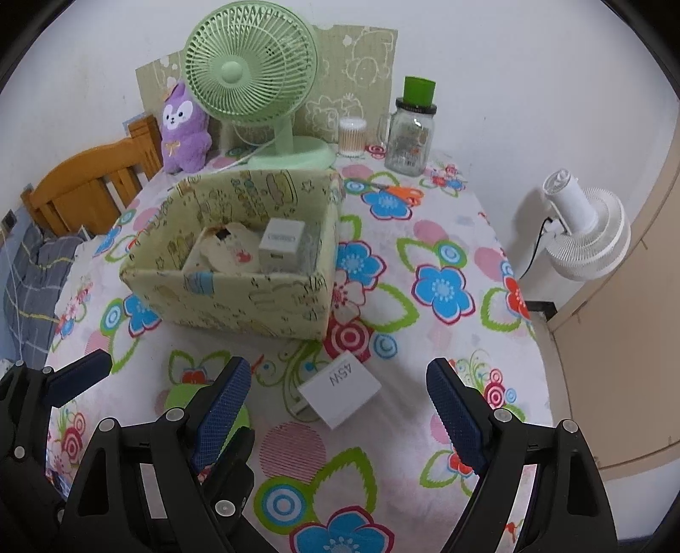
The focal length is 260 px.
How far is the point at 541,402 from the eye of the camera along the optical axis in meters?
0.209

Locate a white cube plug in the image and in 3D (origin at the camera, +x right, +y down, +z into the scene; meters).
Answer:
[281, 247], at (-0.053, -0.042, 0.241)

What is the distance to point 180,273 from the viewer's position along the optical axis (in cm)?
17.7

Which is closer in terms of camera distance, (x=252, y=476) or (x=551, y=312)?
(x=252, y=476)

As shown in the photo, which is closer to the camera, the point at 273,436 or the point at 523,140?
the point at 273,436

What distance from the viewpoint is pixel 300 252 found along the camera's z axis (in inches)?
10.02

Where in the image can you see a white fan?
(585, 232)

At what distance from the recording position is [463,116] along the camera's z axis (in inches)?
17.59

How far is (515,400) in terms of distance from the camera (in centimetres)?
21.4

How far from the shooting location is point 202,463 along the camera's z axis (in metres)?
0.061

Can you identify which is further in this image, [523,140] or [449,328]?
[523,140]

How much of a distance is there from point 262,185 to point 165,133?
379 millimetres

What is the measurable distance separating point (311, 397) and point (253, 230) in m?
0.226

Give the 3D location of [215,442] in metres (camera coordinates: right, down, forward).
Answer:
(-0.042, 0.052, 0.072)

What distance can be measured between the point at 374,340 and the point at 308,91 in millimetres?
334

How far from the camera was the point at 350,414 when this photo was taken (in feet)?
0.636

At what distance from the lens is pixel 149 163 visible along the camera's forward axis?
1.611ft

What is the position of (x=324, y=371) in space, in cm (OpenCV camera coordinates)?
(-1.1, 6.7, 21.2)

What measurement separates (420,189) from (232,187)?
311 millimetres

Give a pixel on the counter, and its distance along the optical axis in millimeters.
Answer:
[425,323], 268 millimeters

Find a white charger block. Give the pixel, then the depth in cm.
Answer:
(340,388), 20.4 cm

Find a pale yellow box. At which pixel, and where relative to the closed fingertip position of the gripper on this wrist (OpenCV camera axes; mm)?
(238, 298), offset (-77, -31, 62)
